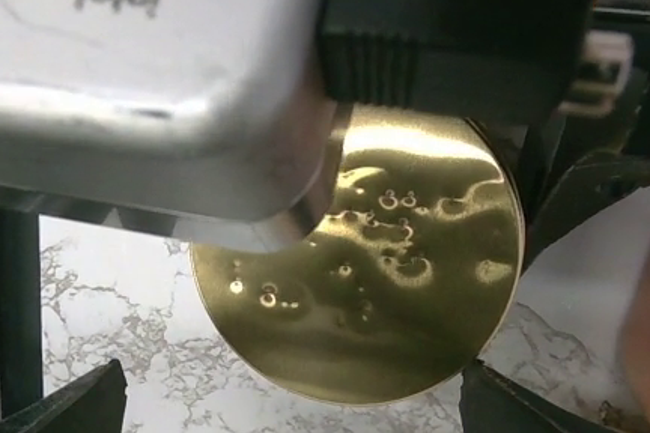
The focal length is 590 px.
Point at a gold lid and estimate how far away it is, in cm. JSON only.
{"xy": [369, 311], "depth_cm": 14.5}
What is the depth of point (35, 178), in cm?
4.6
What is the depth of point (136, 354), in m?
0.246
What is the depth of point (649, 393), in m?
0.164
